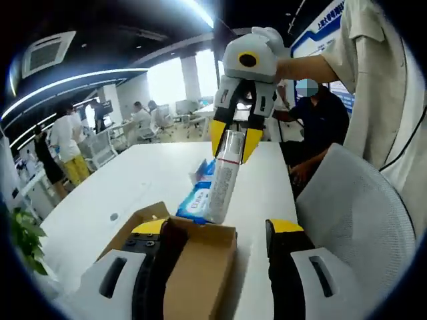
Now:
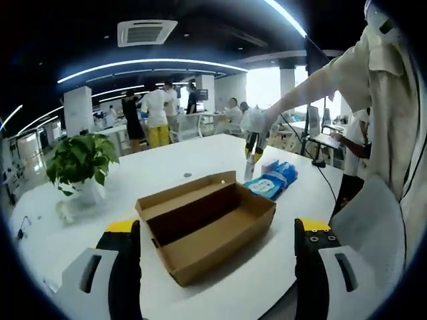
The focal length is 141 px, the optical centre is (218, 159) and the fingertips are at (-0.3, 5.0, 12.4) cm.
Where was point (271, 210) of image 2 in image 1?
[234, 235]
